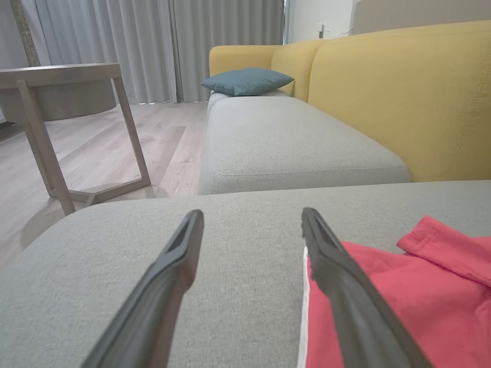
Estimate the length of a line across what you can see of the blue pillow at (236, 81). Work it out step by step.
Real size ≈ 65.4 cm
Endpoints: (201, 83), (292, 80)
Apparent size = sqrt((292 - 201)^2 + (83 - 80)^2) = 91 px
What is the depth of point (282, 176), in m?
0.616
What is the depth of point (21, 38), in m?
2.438
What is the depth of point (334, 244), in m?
0.084
